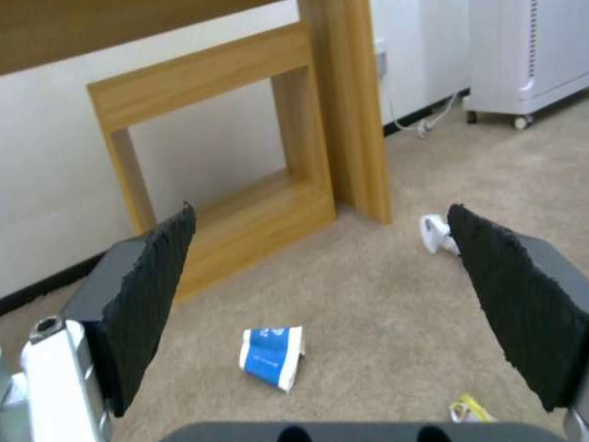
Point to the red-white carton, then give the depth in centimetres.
Not in the image.
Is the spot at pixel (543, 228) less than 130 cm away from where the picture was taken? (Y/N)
Y.
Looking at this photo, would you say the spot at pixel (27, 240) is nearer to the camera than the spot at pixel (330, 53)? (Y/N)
N.
